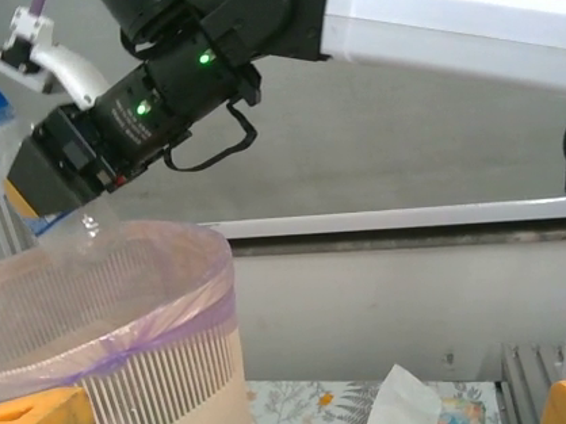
Can you tell me the distance from the gripper's fingers to the pale lattice bin at x=83, y=348 (mm)? Roughly is fine.
Answer: 318
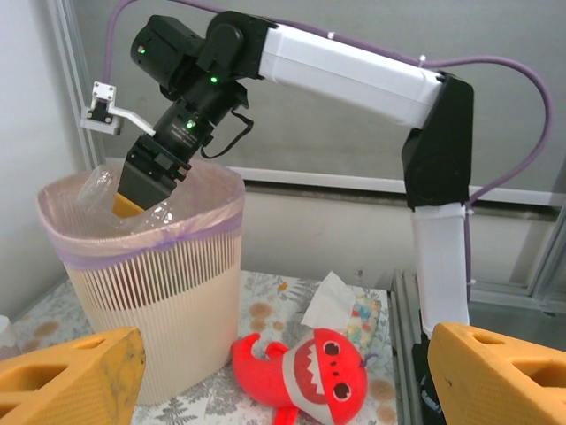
Can you tell me the distance from the gripper's fingers to the white bracket at x=106, y=106 (mm)? Roughly is fine.
Answer: 372
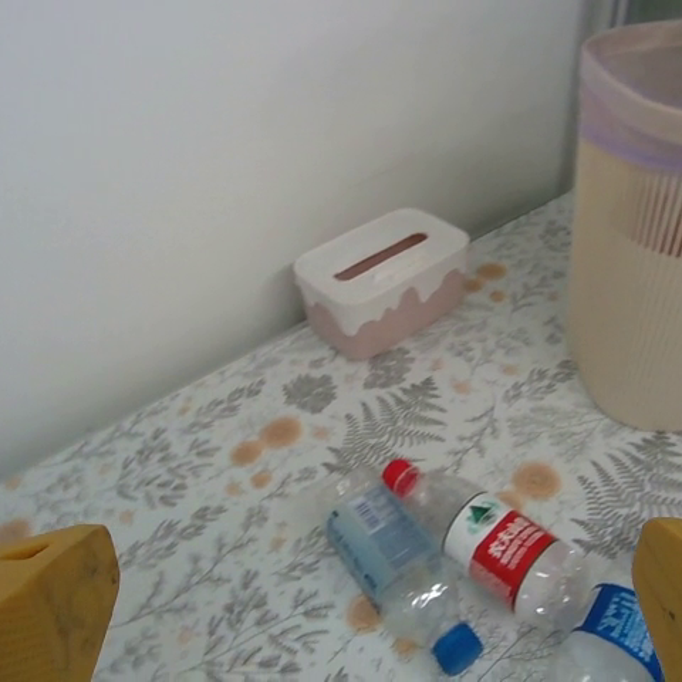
Can you tell me the distance from the gripper's fingers to the blue-labelled bottle at x=390, y=547 (mm)? Roughly is fine.
Answer: 336
